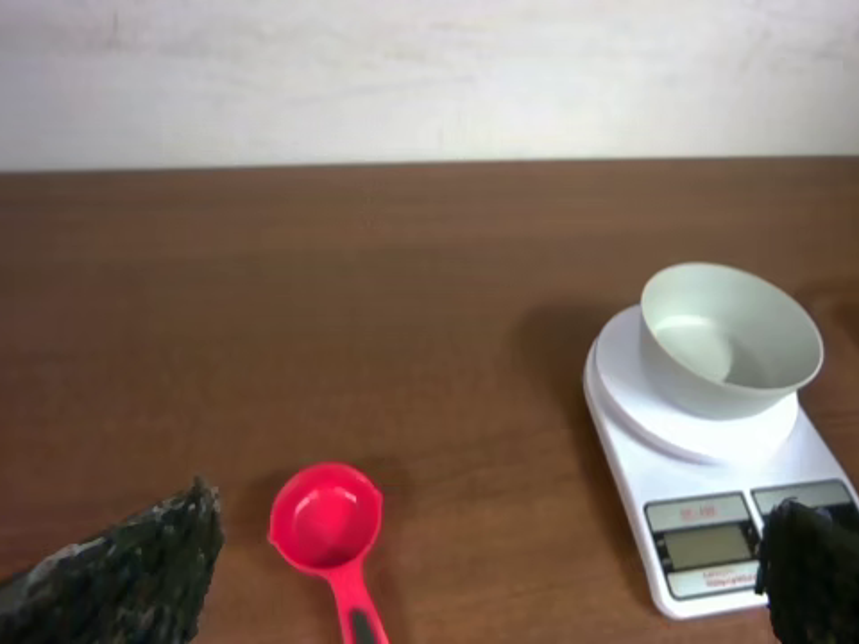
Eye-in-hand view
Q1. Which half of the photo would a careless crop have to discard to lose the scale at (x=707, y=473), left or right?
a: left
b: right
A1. b: right

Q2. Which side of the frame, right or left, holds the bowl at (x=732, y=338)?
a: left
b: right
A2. b: right

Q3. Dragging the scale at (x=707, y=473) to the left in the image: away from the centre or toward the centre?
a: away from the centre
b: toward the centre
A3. b: toward the centre

